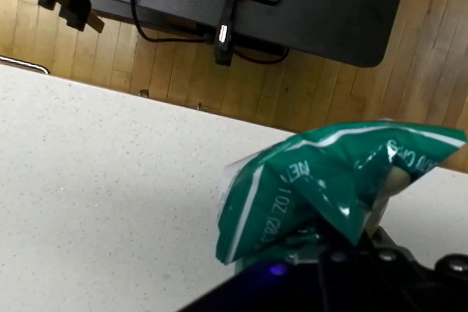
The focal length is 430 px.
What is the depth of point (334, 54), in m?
0.533
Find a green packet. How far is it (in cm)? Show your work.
Location: (315, 177)
Edge pixels: (329, 125), (347, 238)
Apparent size = √((347 - 329)² + (238 - 125)²) = 114 px
Physical size ≈ 3.9 cm
Depth = focal length · physical size / apparent size = 430 · 3.9 / 114 = 14.7 cm
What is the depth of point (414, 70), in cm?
136.0
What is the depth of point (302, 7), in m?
0.516
